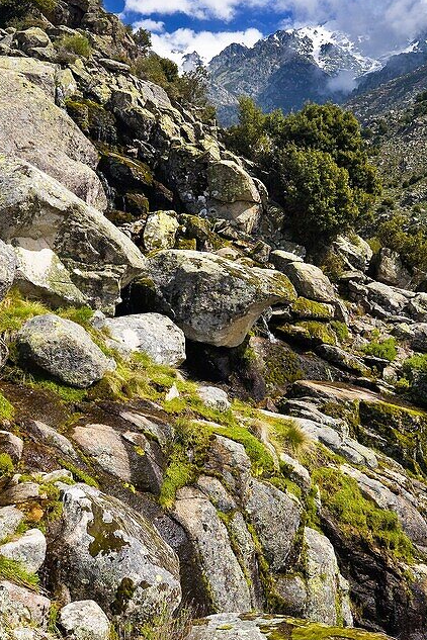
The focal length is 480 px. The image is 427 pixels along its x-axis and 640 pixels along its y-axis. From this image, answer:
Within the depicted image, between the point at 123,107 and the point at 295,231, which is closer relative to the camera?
the point at 123,107

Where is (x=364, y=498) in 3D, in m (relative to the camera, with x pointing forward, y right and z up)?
(15.15, 4.69, -5.63)

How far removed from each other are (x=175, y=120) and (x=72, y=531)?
32957mm

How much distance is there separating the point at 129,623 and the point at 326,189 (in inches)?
1378

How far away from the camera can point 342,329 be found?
96.3 feet

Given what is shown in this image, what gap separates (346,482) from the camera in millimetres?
15214

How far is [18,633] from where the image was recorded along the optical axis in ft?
16.2

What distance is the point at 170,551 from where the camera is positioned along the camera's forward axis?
8.84m

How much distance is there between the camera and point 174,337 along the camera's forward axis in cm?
1775

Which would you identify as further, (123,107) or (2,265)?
(123,107)

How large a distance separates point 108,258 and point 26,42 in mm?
24098

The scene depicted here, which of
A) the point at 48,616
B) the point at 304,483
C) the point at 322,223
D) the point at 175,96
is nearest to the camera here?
the point at 48,616

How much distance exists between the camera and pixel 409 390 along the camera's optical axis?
25.4 meters

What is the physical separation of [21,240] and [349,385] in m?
17.7

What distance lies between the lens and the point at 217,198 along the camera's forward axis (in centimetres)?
3156

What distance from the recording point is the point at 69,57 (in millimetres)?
33442

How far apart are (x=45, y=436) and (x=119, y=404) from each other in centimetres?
271

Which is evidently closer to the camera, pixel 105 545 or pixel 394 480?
pixel 105 545

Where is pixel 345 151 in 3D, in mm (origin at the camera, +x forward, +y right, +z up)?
(42587, 11205, 14517)

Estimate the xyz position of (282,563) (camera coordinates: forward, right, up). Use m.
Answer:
(11.67, 1.67, -6.00)

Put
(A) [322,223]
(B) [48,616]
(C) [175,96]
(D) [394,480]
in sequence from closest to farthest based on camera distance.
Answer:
1. (B) [48,616]
2. (D) [394,480]
3. (A) [322,223]
4. (C) [175,96]

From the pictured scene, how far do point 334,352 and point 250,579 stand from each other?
17055 millimetres

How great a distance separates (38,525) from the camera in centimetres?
695
